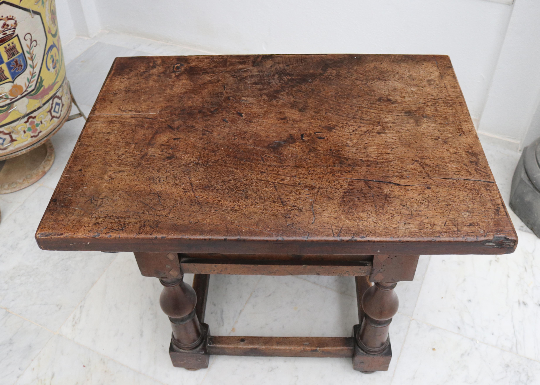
> What is the depth value of the wooden object on floor @ (279,184)? Reply in plain English.
Approximately 1.32m.
> How far is the square block foot @ (370,359) from where the picture was taken? Reply in plain English.
I'd estimate 1.54m.
> Depth reading at the baluster turned leg @ (184,324)? Reply in plain English.
Close to 1.50m.
> Need to know the nearer one: the spot at pixel (28,137) or the spot at pixel (263,166). Reply in plain English.
The spot at pixel (263,166) is closer to the camera.
> So how far away from us is the spot at pixel (157,329) in this picture? Reply in plain English.
About 1.66m from the camera.
> Between the baluster turned leg @ (184,324) and the square block foot @ (370,359), what's the distance? Reply in plain English.
They're about 0.40m apart.
> Is the separation between the spot at pixel (16,268) and the camera under 4.4m? True or false?
True.
